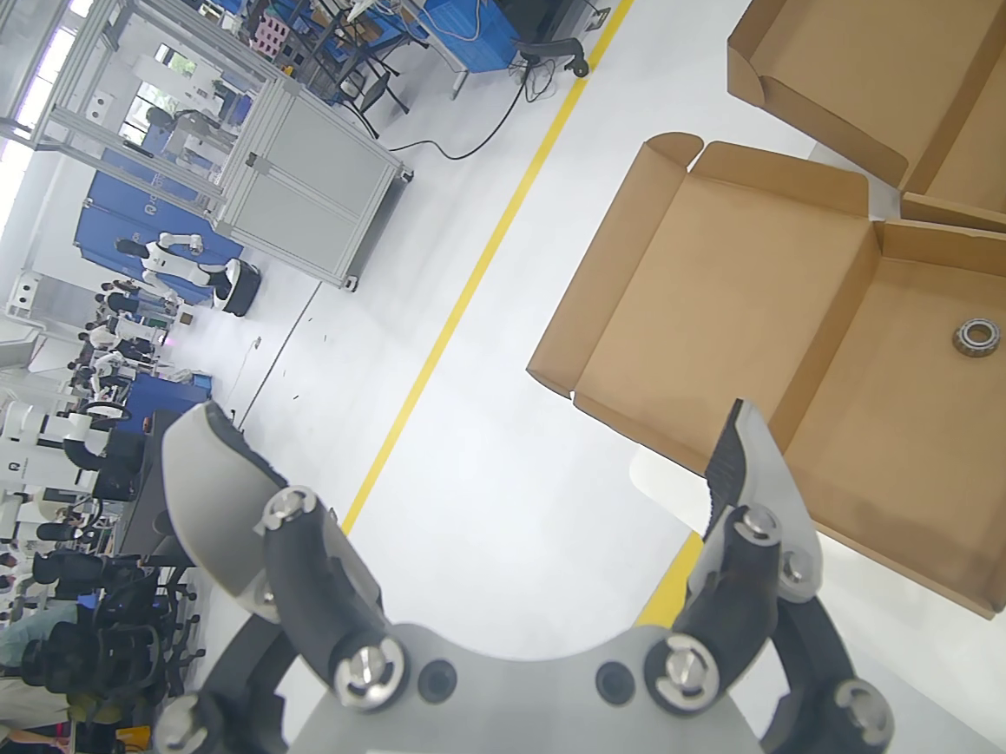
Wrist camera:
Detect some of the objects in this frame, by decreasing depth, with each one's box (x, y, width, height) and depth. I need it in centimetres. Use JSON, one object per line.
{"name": "white humanoid robot", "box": [115, 233, 146, 84], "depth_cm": 391.2}
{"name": "black office chair", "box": [93, 571, 113, 125], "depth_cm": 267.4}

